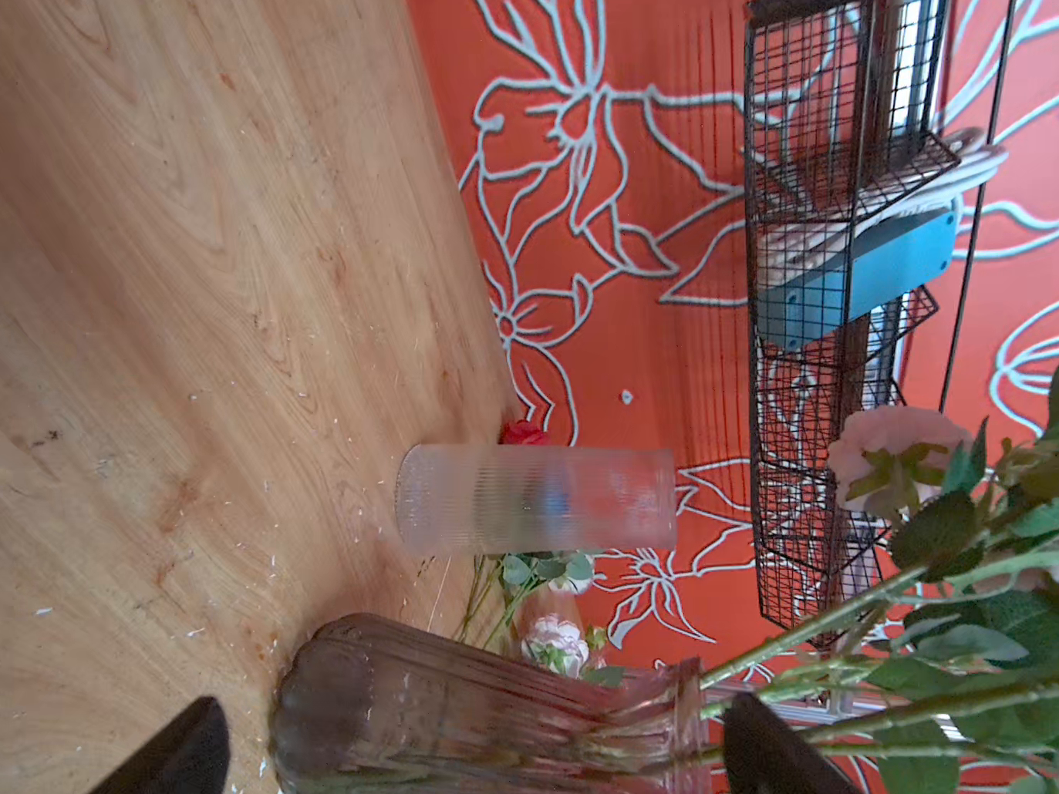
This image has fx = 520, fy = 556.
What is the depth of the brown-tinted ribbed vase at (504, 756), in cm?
24.9
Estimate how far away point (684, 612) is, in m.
0.854
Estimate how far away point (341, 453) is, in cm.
35.1
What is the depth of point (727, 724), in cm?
9.1
